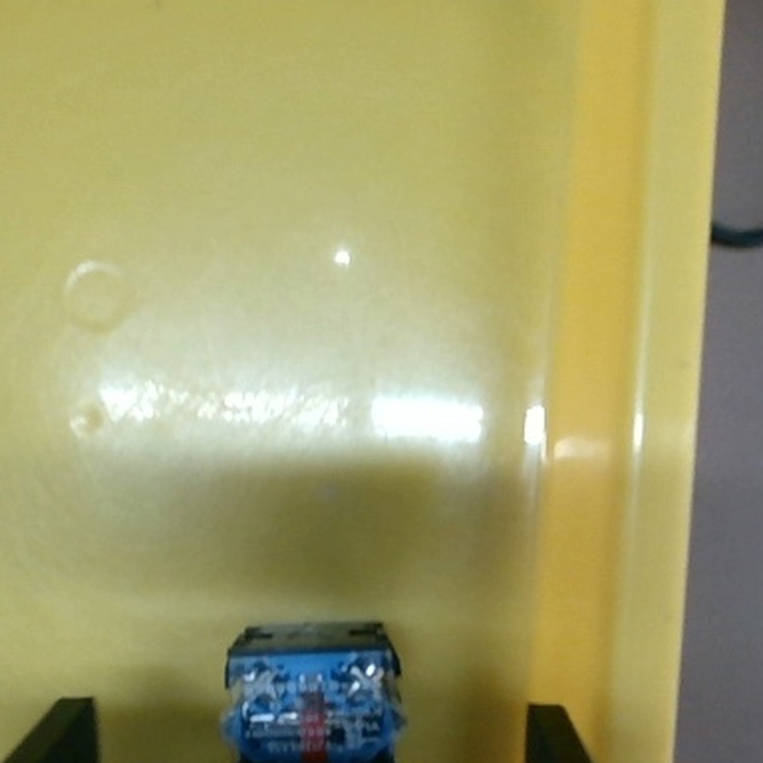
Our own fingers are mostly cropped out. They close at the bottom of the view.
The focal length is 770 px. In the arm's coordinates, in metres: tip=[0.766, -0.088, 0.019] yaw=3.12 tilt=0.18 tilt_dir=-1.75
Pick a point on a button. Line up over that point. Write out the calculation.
Button: pixel (310, 734)
Where the gripper would land: (318, 726)
Gap right in the picture ≈ -0.001 m
Gap up in the picture ≈ 0.002 m
Picture right, in the arm's axes = (cos(yaw), sin(yaw)) = (cos(3.12), sin(3.12)) = (-1.000, 0.022)
Picture up, in the arm's axes = (-sin(yaw), cos(yaw)) = (-0.022, -1.000)
Move = gap right × picture right + gap up × picture up = -0.001 × (-1.000, 0.022) + 0.002 × (-0.022, -1.000) = (0.001, -0.002) m
New position = tip + move = (0.766, -0.088) + (0.001, -0.002) = (0.767, -0.090) m
Distance to move = √(0.001² + (-0.002)²) = 0.002 m
Already lined up (within 0.02 m)? 0.002 < 0.02, so yes
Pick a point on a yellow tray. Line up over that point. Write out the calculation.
Yellow tray: pixel (227, 265)
Where the gripper would land: (318, 726)
Gap right in the picture ≈ -0.020 m
Gap up in the picture ≈ 0.104 m
Picture right, in the arm's axes = (cos(yaw), sin(yaw)) = (cos(3.12), sin(3.12)) = (-1.000, 0.022)
Picture up, in the arm's axes = (-sin(yaw), cos(yaw)) = (-0.022, -1.000)
Move = gap right × picture right + gap up × picture up = -0.020 × (-1.000, 0.022) + 0.104 × (-0.022, -1.000) = (0.018, -0.104) m
New position = tip + move = (0.766, -0.088) + (0.018, -0.104) = (0.784, -0.192) m
Distance to move = √(0.018² + (-0.104)²) = 0.106 m
Already lined up (within 0.02 m)? 0.106 ≥ 0.02, so no
